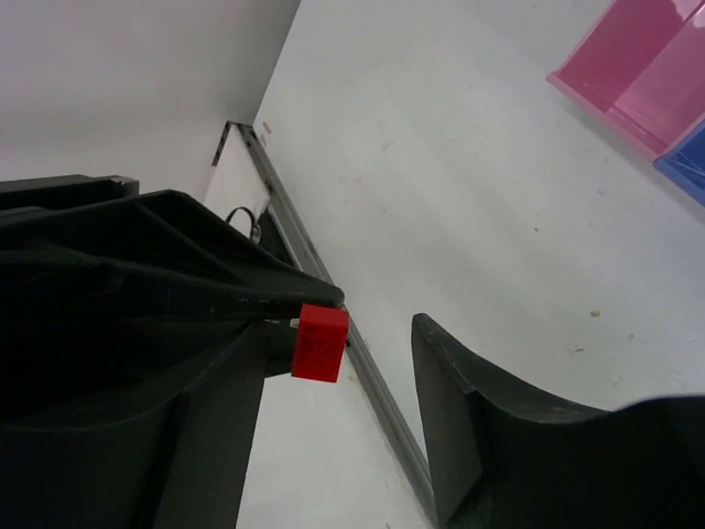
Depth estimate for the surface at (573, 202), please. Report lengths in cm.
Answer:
~29.3 cm.
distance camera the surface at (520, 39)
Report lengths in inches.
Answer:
~12.7 in.
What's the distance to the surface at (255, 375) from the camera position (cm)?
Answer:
~13.3 cm.
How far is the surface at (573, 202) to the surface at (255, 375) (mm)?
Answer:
~252 mm.
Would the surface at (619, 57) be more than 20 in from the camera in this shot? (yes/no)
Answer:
No.
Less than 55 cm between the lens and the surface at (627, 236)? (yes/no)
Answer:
Yes.
